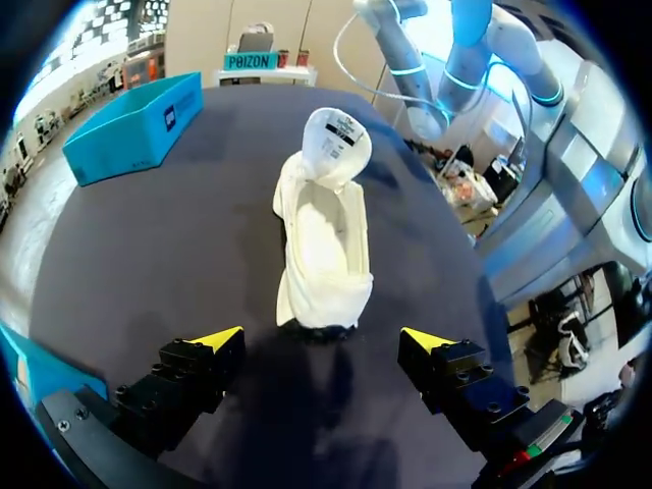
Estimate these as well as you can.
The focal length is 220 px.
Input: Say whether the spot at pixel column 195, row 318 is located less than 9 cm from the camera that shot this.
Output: no
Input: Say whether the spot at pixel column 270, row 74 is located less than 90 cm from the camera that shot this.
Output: no
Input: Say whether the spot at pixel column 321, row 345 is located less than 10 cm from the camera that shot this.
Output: no
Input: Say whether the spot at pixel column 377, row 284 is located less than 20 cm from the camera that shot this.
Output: no
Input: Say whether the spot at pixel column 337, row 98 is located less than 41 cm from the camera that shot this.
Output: no
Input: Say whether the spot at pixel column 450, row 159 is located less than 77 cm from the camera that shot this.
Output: no
